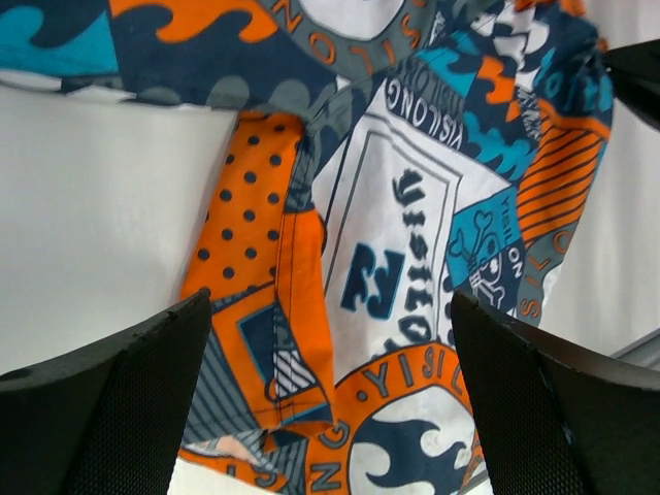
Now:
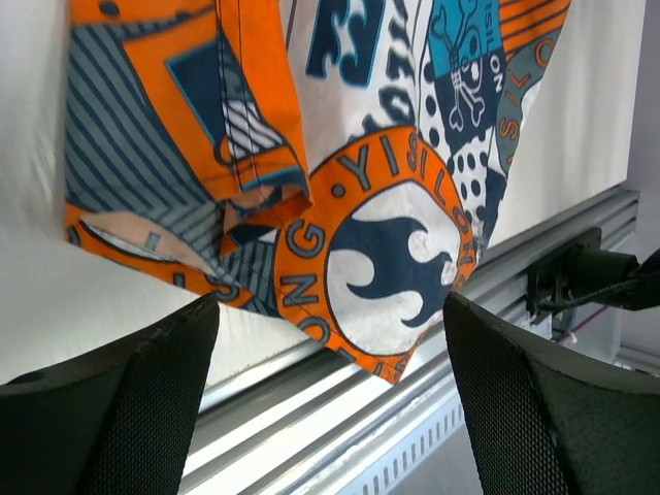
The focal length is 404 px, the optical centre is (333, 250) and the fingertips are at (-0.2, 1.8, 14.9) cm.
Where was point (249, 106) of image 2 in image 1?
[293, 353]
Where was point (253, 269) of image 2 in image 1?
[289, 458]
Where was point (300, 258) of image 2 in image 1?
[328, 448]
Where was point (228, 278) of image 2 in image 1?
[269, 466]
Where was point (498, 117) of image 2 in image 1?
[519, 299]
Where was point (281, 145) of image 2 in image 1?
[313, 385]
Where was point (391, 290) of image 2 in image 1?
[404, 480]
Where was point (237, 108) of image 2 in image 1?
[284, 356]
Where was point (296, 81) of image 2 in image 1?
[331, 321]
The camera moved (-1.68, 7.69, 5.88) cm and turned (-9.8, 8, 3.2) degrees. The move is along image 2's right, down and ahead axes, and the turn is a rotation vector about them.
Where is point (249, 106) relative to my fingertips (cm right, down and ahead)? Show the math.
Same point in image 1: (293, 353)
Lens distortion: small
Without the rotation = (293, 353) rotated by (9.8, -8, -3.2) degrees = (241, 287)
Shift in y = 287 - 106 = 181 px
Pixels from centre = 287 - 250 = 37 px
Depth = (focal length * move down - pixels from centre * move ahead) / shift = (404 * 7.69 - 37 * 5.88) / 181 = (3106.76 - 217.56) / 181 = 2889.2 / 181 = 16.0 cm
Right of the camera = (x - centre x) * depth / focal length = (249 - 333) * 16.0 / 404 = -3.3 cm
Down from the camera = (y - centre y) * depth / focal length = (106 - 250) * 16.0 / 404 = -5.7 cm
From the fingertips = (right, down, depth) - fingertips = (-3.3, -5.7, 16.0) - (-0.2, 1.8, 14.9) = (-3.1, -7.5, 1.1) cm
Would closing now pinch that exact spot? no
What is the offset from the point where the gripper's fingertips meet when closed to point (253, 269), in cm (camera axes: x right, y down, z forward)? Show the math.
Same point in image 1: (289, 458)
Lens distortion: small
Without the rotation = (289, 458) rotated by (9.8, -8, -3.2) degrees = (245, 384)
Shift in y = 384 - 269 = 115 px
Pixels from centre = 384 - 250 = 134 px
Depth = (focal length * move down - pixels from centre * move ahead) / shift = (404 * 7.69 - 134 * 5.88) / 115 = (3106.76 - 787.92) / 115 = 2318.84 / 115 = 20.2 cm
Right of the camera = (x - centre x) * depth / focal length = (253 - 333) * 20.2 / 404 = -4.0 cm
Down from the camera = (y - centre y) * depth / focal length = (269 - 250) * 20.2 / 404 = 1.0 cm
From the fingertips = (right, down, depth) - fingertips = (-4.0, 1.0, 20.2) - (-0.2, 1.8, 14.9) = (-3.8, -0.8, 5.3) cm
Would closing now pinch that exact spot? no
